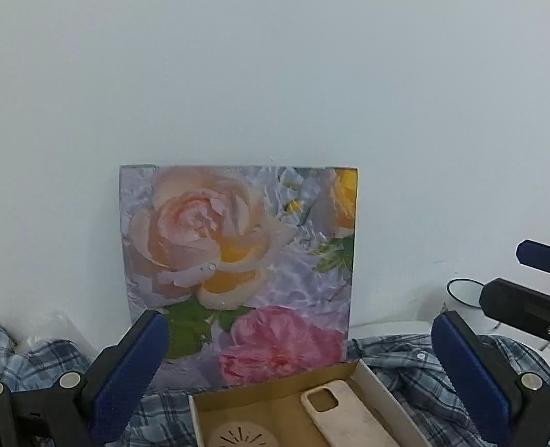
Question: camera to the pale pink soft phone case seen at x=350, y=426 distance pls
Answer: 0.331 m.

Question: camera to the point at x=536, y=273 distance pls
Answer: 0.743 m.

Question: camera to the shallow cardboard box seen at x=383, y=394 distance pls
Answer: 0.357 m.

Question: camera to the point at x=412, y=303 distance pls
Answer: 0.582 m.

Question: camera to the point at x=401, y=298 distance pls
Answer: 0.566 m.

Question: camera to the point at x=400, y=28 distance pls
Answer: 0.375 m.

